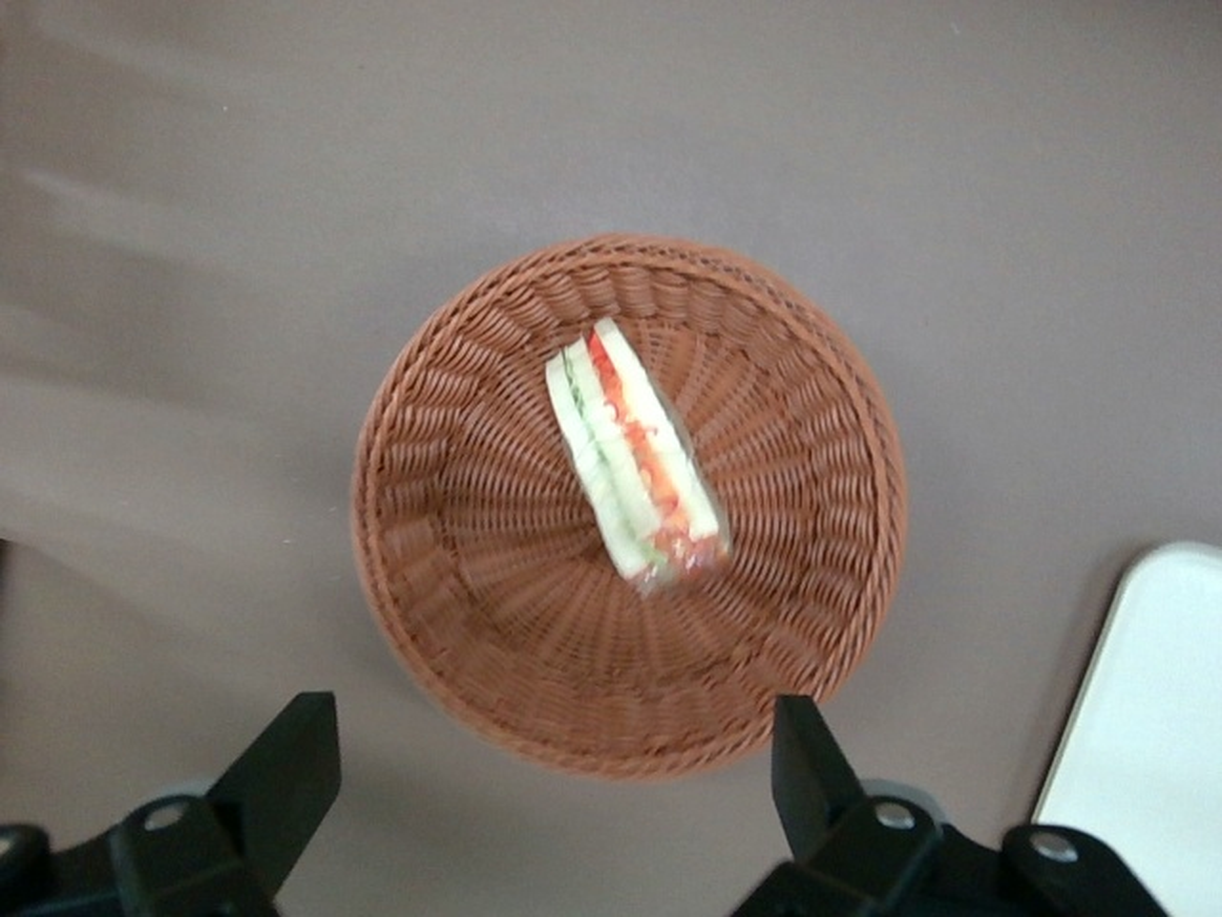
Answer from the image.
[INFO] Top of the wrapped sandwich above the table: 12.7 centimetres
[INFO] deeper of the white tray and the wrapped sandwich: The white tray
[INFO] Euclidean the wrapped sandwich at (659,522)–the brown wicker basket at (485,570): 15.9 centimetres
